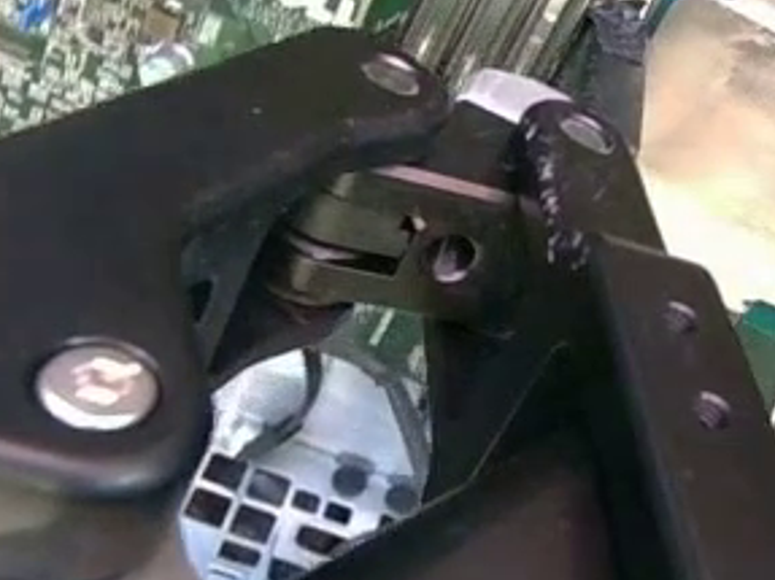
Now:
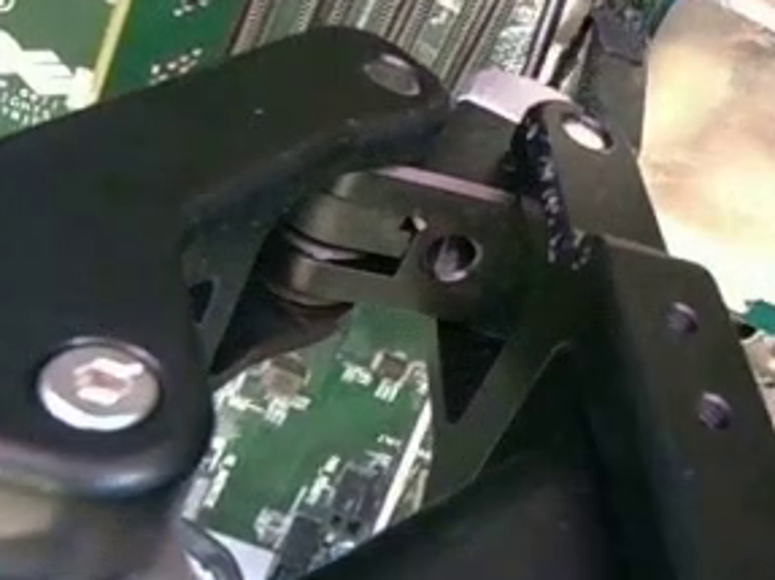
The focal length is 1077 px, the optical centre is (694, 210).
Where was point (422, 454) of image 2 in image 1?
hidden
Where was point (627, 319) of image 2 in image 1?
on the gripper
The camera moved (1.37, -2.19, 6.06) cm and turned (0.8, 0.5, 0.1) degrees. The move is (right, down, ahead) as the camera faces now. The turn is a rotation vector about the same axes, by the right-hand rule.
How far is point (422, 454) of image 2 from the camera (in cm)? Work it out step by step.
In image 1: hidden, so can't triangulate
Estimated depth ≈ 21.0 cm
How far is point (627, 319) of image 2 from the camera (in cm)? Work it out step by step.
In image 1: it moves with the camera, so can't triangulate
Estimated depth ≈ 8.3 cm
